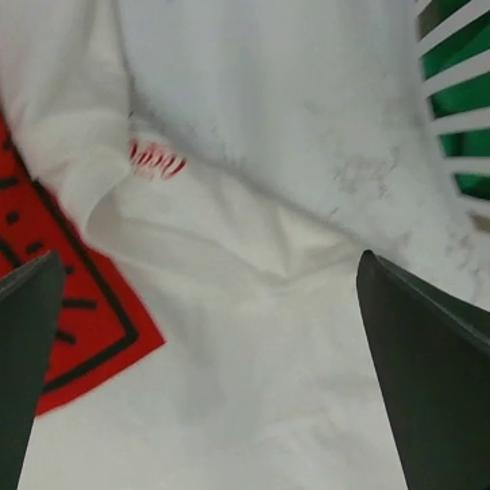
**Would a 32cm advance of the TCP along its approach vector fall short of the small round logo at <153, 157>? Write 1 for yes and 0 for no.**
0

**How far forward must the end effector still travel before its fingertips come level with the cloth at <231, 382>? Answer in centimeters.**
4cm more.

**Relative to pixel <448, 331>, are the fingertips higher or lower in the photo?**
The fingertips are higher in the photo.

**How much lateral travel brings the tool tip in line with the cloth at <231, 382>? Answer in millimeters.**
For the cloth at <231, 382>: 12mm right.

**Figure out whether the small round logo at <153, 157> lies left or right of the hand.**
left

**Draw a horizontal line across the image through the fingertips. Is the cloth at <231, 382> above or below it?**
In the image, the cloth at <231, 382> is below the fingertips.

